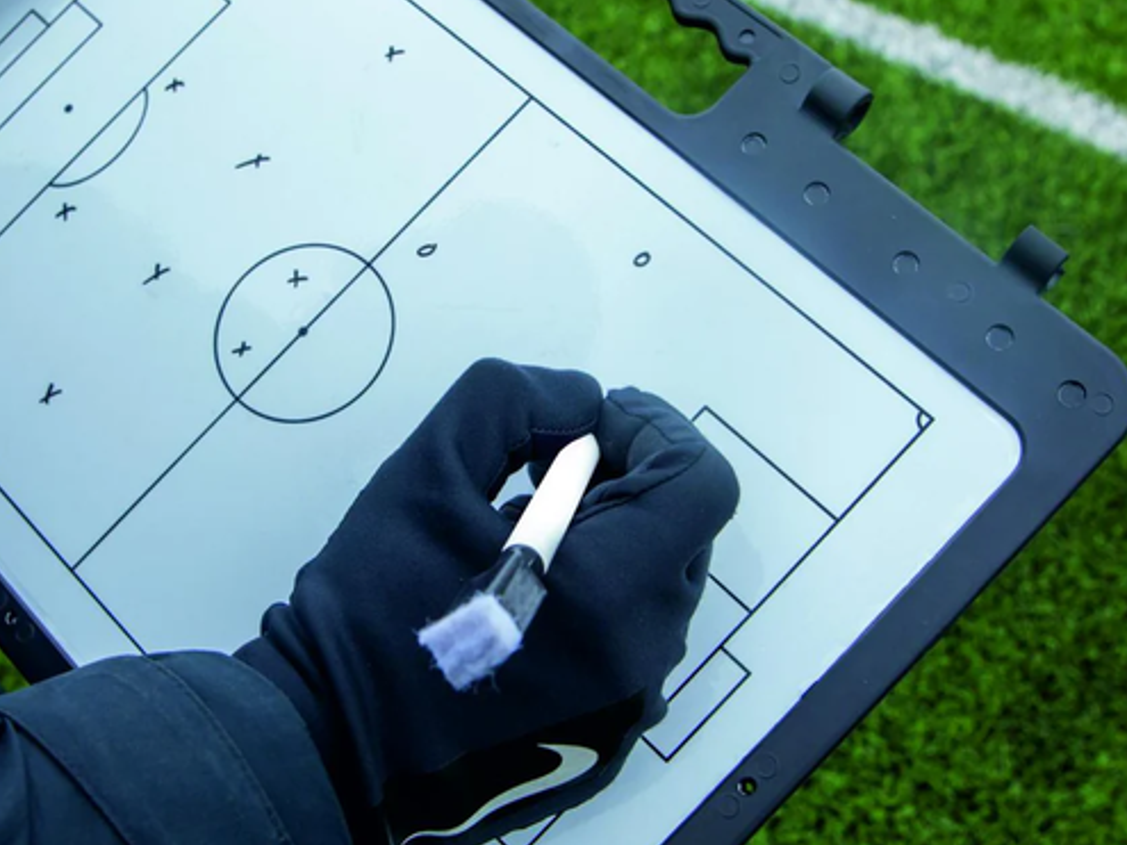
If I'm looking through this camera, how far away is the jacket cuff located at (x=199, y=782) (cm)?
53.9 cm.
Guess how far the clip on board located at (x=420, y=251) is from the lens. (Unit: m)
Roughly 0.641 m from the viewpoint.
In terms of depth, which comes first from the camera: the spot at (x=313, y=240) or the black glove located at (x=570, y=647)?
The black glove located at (x=570, y=647) is closer.
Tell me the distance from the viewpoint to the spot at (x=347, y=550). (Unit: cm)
Maybe 57.2 cm.
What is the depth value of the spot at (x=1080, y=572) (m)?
The depth is 0.904 m.
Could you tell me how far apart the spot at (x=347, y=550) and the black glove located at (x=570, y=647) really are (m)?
I get 0.071 m.
